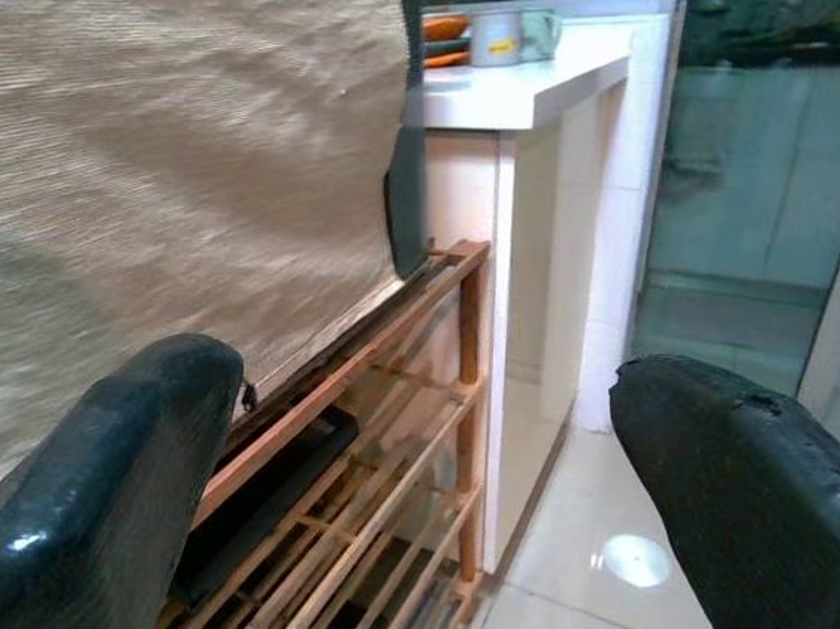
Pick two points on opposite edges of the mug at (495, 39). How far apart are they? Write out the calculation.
Real span ≈ 7.6 cm
Edges: (470, 39), (520, 39)
Apparent span = 520 - 470 = 50 px
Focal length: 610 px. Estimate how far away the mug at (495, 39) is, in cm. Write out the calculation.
Depth = focal length * real span / apparent span = 610 * 7.6 / 50 = 92.7 cm
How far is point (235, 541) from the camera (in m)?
0.503
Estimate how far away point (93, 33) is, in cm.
25.6
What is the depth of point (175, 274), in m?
0.318
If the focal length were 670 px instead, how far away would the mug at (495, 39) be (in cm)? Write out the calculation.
Depth = focal length * real span / apparent span = 670 * 7.6 / 50 = 101.8 cm
